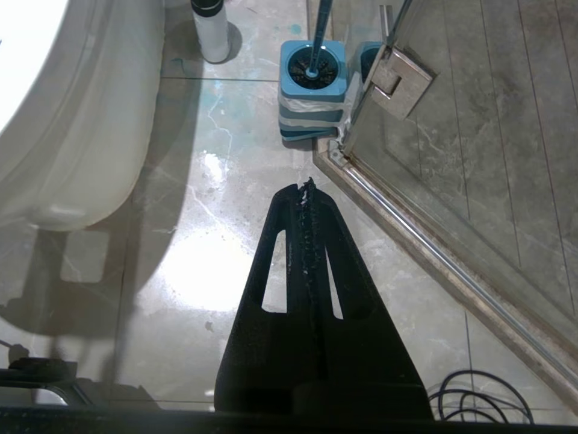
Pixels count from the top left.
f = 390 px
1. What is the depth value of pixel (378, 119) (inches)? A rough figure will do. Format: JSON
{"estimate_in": 22}
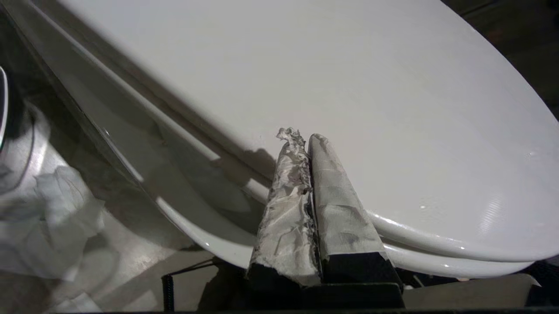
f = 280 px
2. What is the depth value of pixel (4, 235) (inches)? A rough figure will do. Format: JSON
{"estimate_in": 21}
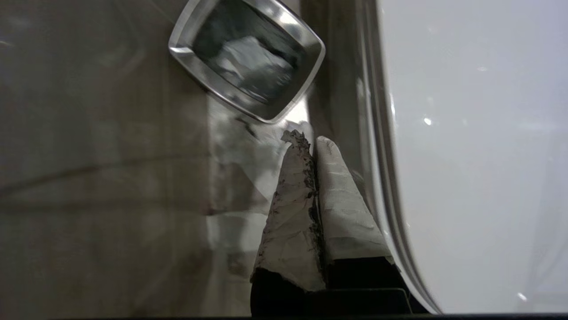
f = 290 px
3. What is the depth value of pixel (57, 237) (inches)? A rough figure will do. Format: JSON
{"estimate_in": 12}
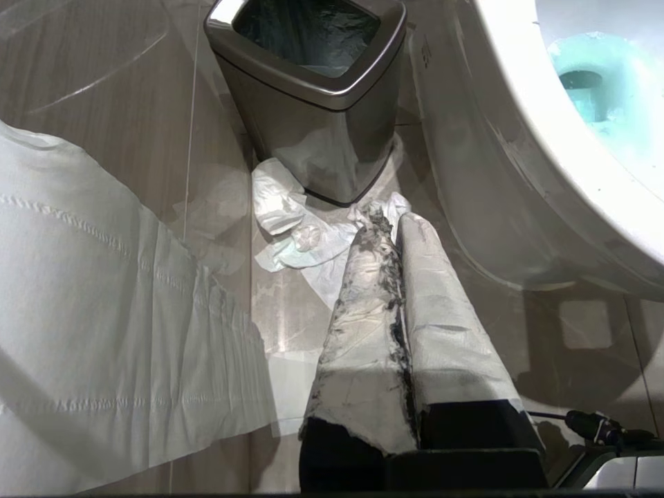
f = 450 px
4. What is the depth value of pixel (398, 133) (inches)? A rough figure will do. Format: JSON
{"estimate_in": 33}
